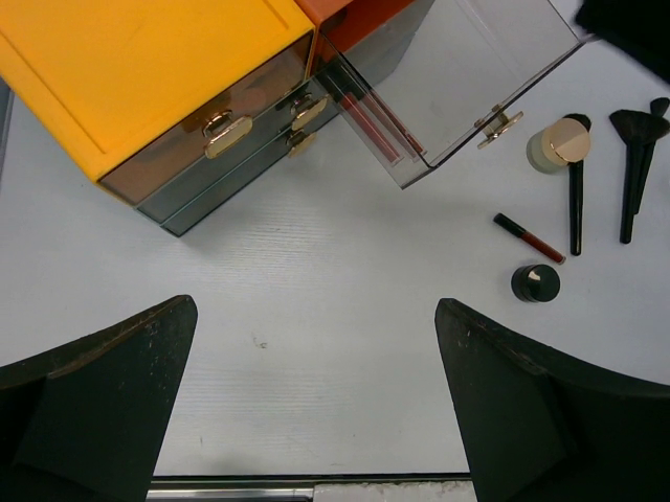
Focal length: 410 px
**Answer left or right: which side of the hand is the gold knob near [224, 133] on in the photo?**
left

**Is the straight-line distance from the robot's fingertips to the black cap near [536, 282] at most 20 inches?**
yes

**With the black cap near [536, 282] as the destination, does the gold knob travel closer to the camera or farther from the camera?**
farther

